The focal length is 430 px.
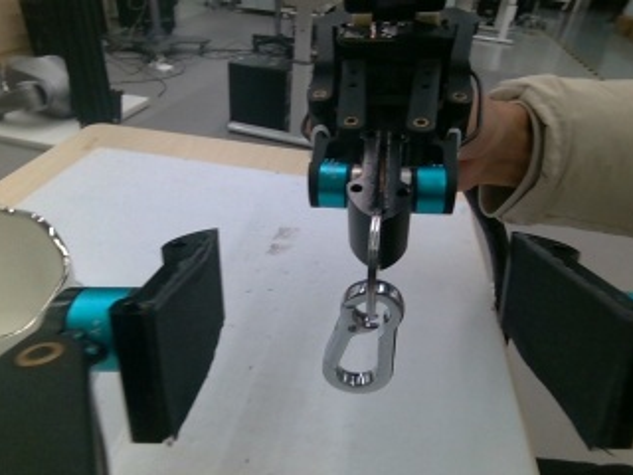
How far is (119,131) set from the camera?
26.53 inches

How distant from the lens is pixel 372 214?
124mm

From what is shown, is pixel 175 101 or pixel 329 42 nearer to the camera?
pixel 329 42

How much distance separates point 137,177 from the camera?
534 mm

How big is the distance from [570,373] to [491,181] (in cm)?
21.4

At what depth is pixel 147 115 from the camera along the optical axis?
2282mm

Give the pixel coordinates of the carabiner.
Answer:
[361, 343]

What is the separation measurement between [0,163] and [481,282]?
2.038 metres

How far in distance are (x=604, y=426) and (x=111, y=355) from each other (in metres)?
0.084

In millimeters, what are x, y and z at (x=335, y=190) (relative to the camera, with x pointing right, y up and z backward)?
(6, 15, -142)

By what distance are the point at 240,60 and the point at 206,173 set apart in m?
1.812

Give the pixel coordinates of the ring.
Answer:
(370, 295)

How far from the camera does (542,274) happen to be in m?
0.087

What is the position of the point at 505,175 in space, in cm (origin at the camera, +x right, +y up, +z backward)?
(12.0, 4.0, -27.1)

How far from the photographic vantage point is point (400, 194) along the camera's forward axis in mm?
133

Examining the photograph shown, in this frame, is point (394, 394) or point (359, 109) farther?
point (394, 394)

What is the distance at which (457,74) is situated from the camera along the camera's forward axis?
165mm

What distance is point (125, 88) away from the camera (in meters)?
2.567

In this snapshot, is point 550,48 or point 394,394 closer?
point 394,394
